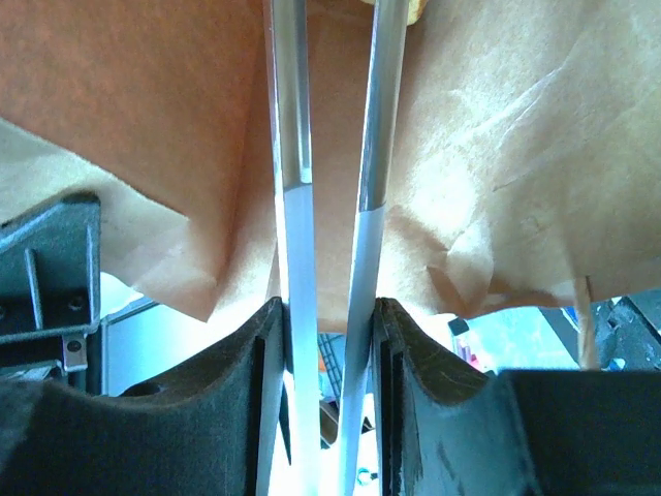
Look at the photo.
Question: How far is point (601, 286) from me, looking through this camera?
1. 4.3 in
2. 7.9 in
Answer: 2.

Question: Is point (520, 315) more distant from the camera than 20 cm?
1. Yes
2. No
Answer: 1.

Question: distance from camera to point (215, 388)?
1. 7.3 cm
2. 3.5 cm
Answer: 1.

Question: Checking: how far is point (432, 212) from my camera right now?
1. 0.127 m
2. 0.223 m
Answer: 2.

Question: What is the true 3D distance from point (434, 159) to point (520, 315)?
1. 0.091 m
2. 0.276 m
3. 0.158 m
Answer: 2.

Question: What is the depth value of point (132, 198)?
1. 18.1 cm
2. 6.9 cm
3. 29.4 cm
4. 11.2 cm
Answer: 1.

